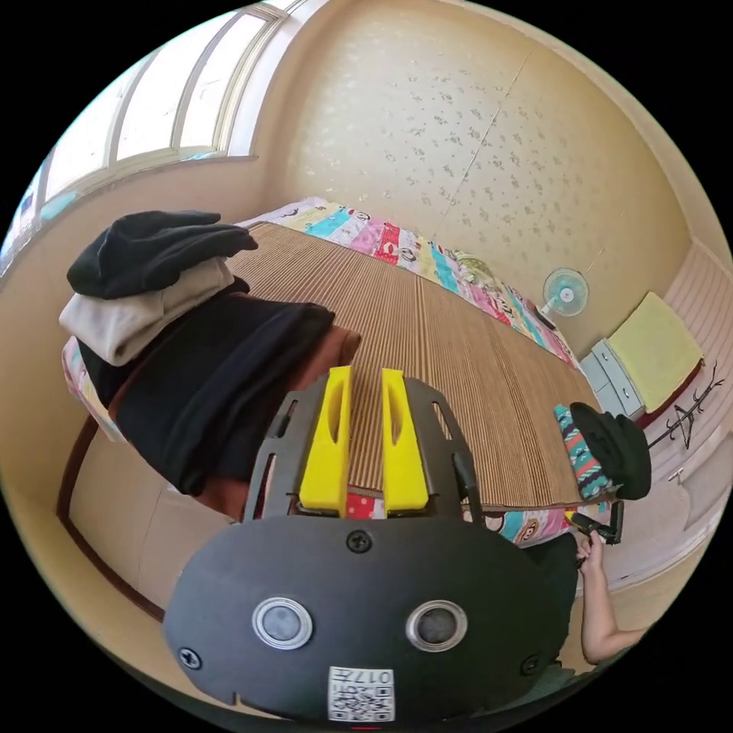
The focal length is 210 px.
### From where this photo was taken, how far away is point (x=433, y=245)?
54.2 inches.

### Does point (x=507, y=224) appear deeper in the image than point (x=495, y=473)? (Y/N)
Y.

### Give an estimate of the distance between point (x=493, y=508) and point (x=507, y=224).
73.1 inches.

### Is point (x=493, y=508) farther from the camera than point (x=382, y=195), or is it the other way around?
Point (x=382, y=195).

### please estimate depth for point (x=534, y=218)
43.5 inches.

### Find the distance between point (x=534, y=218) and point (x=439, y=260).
39.4 inches.

